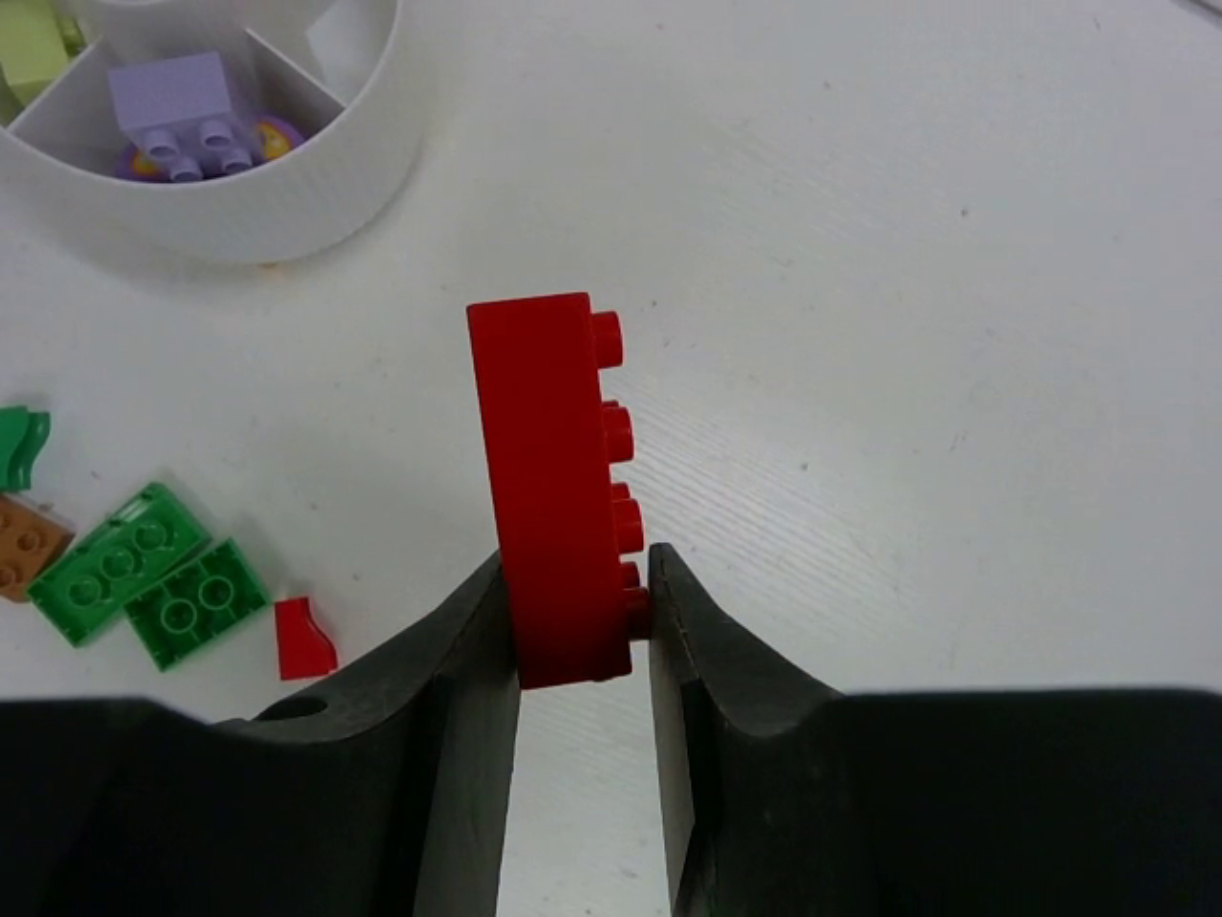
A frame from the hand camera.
Looking at this photo, what's the depth of the light purple brick at (180, 113), in cm? No need to be exact.
Answer: It's about 22 cm away.
Not the length, the width: how wide is the red lego at (566, 524), in cm? No need to be exact.
Answer: 2 cm or so.
How much jaw opening does the light purple brick at (180, 113) require, in cm? No need to be exact.
Answer: 3 cm, roughly.
